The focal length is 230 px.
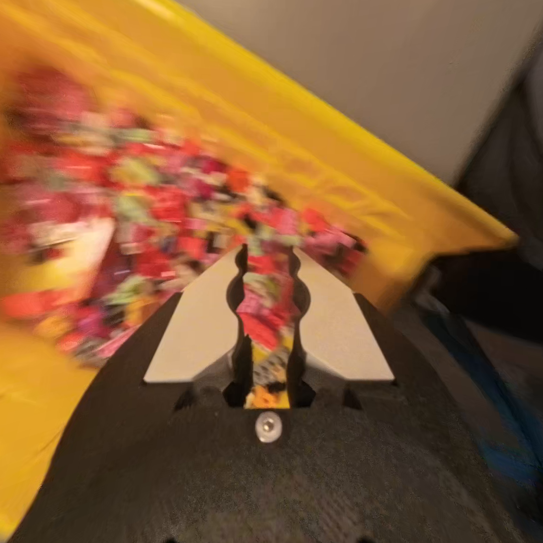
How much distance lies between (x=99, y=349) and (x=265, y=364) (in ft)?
0.421

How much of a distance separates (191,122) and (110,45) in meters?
0.041

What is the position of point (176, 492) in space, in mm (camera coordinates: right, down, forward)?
(-17, 40, 41)

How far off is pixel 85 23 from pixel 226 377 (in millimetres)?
140

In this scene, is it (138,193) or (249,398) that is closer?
(138,193)

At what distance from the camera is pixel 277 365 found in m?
0.196

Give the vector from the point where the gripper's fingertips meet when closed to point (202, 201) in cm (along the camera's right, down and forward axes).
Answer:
(-5.0, -3.6, 1.3)

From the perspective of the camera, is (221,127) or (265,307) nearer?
(221,127)

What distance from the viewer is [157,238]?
0.537 feet

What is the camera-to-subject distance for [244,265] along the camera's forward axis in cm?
12.3

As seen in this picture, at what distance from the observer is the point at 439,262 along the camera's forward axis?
0.311 m

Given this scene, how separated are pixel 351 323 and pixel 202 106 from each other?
114 mm

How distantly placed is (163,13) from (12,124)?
163 millimetres

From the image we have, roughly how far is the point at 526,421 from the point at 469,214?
1642 millimetres

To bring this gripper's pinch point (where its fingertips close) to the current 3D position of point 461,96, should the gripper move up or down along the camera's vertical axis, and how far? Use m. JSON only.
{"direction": "up", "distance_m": 0.118}

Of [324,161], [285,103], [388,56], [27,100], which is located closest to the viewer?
[285,103]

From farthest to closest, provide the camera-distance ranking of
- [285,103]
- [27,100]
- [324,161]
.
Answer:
[27,100], [324,161], [285,103]

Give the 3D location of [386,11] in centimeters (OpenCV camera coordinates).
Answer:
(8.0, -18.0, 15.8)

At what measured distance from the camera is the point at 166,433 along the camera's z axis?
0.049 m

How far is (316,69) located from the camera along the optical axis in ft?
0.530

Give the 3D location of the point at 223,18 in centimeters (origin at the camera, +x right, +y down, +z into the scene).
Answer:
(-3.2, -16.7, 15.0)

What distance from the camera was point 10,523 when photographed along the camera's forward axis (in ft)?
0.321

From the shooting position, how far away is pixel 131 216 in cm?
16.2

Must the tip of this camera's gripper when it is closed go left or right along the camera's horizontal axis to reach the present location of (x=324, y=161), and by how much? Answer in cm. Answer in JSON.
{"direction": "right", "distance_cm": 2.3}

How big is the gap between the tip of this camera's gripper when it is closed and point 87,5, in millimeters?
123

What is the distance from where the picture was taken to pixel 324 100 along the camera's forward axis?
166mm

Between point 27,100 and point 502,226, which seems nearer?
point 502,226
